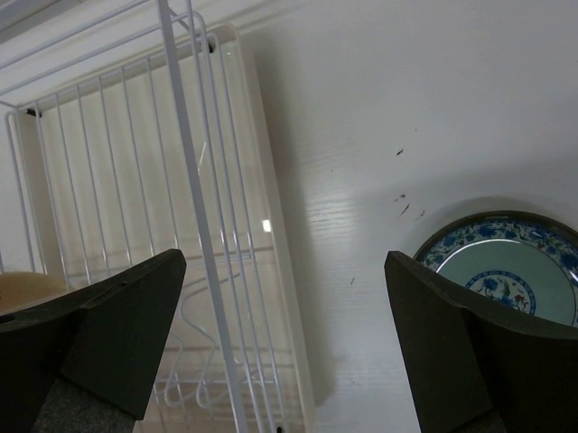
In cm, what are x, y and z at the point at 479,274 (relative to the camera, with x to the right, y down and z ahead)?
(14.8, 4.9, 28.6)

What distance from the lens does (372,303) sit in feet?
1.047

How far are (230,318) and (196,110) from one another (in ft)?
0.670

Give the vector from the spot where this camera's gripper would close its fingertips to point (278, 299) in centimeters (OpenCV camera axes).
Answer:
(-1.1, 5.9, 17.4)

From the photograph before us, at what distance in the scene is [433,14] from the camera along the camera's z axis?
11.21 inches

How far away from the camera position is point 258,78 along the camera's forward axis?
0.338 metres

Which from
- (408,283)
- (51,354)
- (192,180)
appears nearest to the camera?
(51,354)

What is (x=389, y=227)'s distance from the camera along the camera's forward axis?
309 mm

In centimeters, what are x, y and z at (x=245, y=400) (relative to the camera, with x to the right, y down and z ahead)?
(-5.1, 18.3, 34.6)

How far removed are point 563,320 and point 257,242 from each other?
9.96 inches

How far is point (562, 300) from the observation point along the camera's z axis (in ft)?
0.875

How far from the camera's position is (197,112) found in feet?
1.106

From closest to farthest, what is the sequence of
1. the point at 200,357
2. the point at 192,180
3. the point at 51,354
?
1. the point at 51,354
2. the point at 192,180
3. the point at 200,357

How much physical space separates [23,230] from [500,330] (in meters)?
0.563

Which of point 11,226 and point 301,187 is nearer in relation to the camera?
point 301,187

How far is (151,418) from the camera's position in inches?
15.17

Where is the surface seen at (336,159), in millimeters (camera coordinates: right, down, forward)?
(35, -49, 320)

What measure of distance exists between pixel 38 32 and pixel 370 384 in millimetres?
550

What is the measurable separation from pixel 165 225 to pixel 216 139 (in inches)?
4.16

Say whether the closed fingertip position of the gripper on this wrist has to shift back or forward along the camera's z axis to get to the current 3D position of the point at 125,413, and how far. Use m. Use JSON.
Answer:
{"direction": "back", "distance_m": 0.049}

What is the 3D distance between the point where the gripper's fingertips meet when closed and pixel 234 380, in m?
0.114

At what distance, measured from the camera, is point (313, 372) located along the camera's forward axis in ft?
1.128

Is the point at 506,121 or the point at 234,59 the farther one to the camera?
the point at 234,59

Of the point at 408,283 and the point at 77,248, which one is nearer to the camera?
the point at 408,283

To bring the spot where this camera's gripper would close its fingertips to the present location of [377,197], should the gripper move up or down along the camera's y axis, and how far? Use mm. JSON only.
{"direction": "up", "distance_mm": 34}

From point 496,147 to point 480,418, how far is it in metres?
0.252

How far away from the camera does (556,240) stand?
0.856 feet
